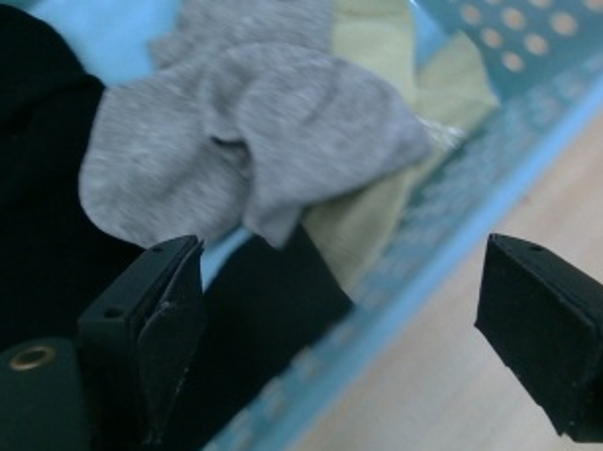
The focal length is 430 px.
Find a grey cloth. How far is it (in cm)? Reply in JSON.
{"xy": [262, 128], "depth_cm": 17.1}
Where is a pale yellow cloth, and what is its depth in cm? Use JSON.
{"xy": [350, 224], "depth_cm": 18.5}
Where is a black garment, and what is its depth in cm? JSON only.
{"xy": [0, 259], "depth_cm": 17.1}
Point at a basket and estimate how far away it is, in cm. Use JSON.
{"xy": [564, 48], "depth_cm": 17.6}
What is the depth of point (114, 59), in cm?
19.4
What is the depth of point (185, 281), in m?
0.09
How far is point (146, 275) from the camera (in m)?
0.08
